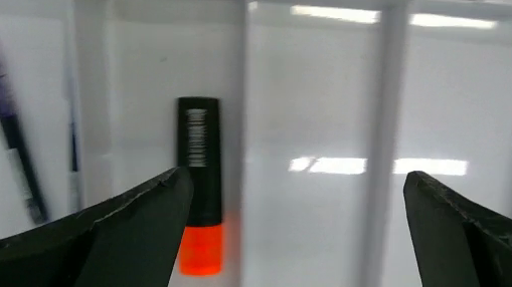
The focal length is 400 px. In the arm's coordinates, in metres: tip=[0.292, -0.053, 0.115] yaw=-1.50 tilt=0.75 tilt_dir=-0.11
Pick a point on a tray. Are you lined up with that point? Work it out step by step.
Tray: pixel (388, 90)
Going straight down, the gripper lands at: (277, 139)
Gap right in the image ≈ 0.069 m
Gap up in the image ≈ 0.028 m
Image right, in the arm's axes = (cos(yaw), sin(yaw)) = (cos(-1.50), sin(-1.50)) = (0.071, -0.997)
Image up, in the arm's axes = (-sin(yaw), cos(yaw)) = (0.997, 0.071)
Move = gap right × image right + gap up × image up = 0.069 × (0.071, -0.997) + 0.028 × (0.997, 0.071) = (0.033, -0.067) m
Target = tip + move = (0.292, -0.053) + (0.033, -0.067) = (0.325, -0.120) m
Length of the move = √(0.033² + (-0.067)²) = 0.075 m
Lined up (within 0.02 m)? 0.075 ≥ 0.02, so no
